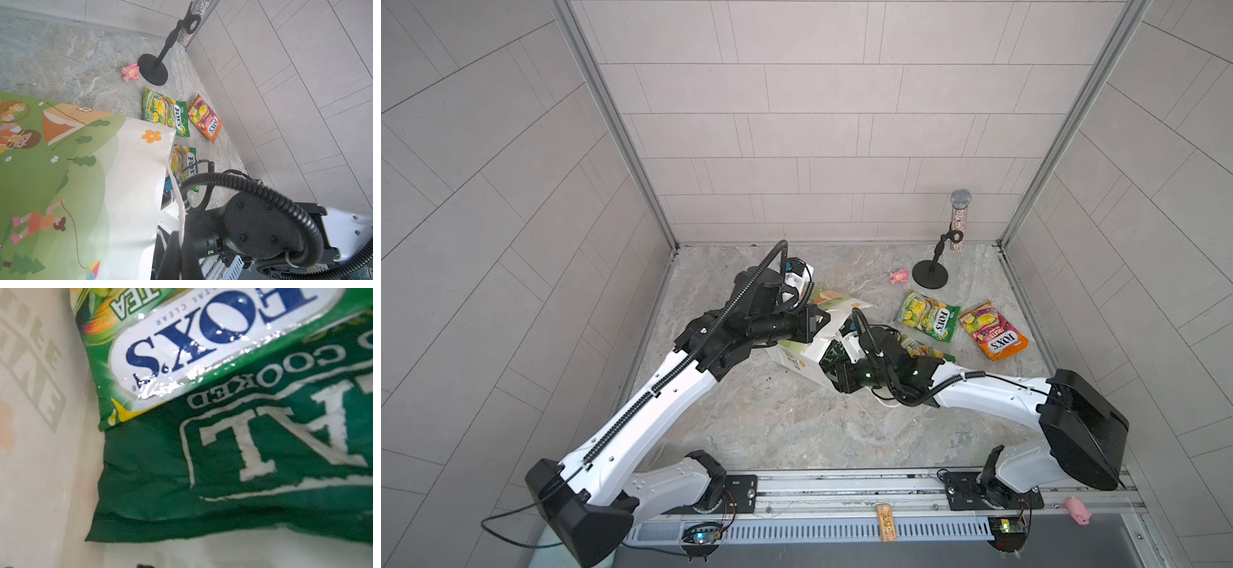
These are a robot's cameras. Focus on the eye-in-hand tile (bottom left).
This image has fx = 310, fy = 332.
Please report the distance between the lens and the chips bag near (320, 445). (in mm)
129mm, roughly.
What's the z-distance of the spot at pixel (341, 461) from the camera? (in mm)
124mm from the camera.
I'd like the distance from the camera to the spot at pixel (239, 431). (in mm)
It's roughly 140mm from the lens.
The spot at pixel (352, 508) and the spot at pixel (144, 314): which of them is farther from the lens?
The farther one is the spot at pixel (144, 314).
